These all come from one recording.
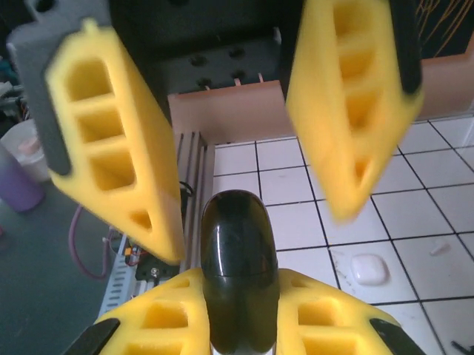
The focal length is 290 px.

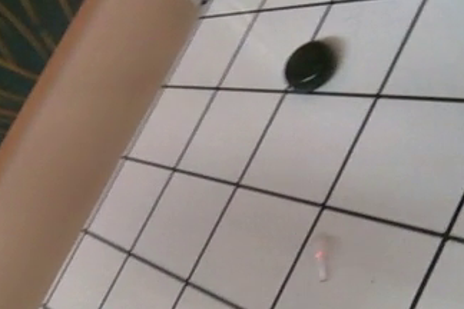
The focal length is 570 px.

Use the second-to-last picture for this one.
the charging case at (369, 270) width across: 5.3 cm.
